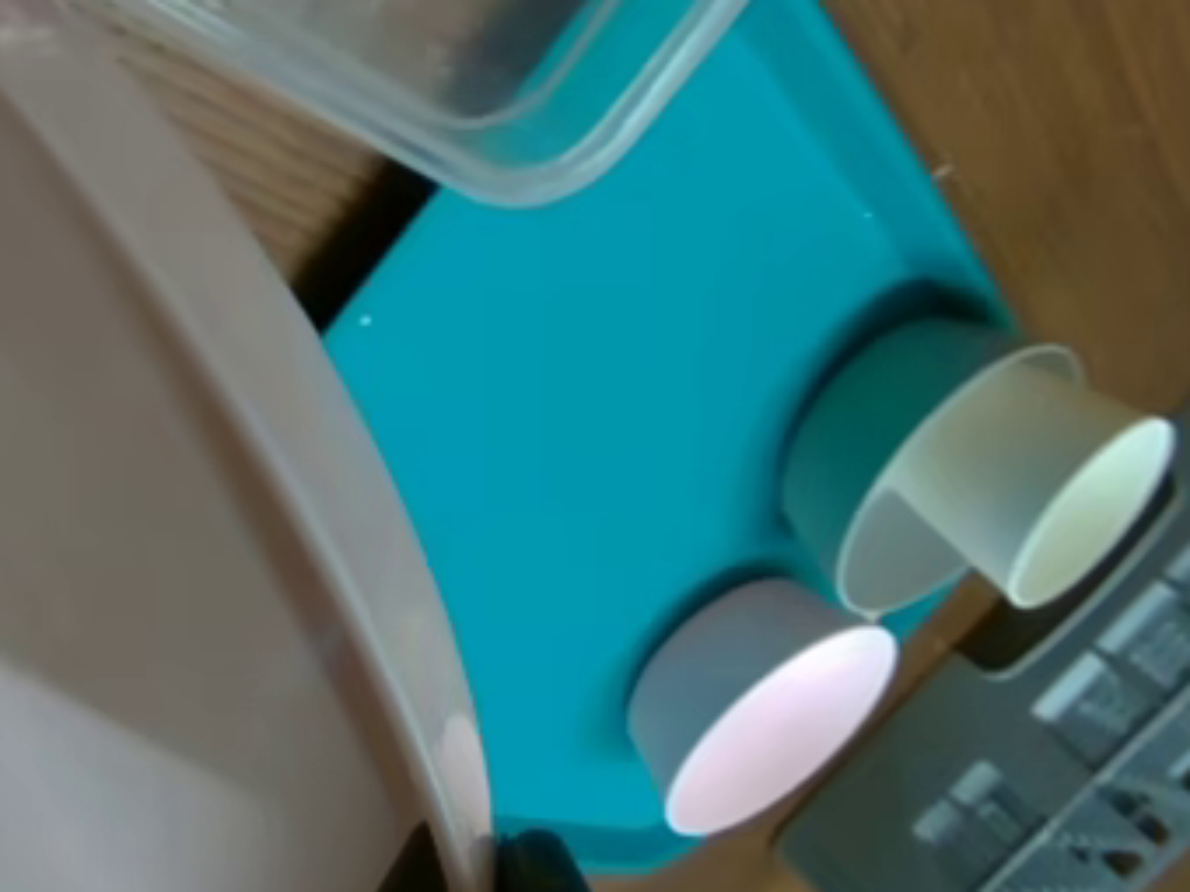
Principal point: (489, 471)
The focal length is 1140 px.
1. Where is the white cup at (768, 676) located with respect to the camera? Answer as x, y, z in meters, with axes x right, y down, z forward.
(0.107, 0.078, 0.432)
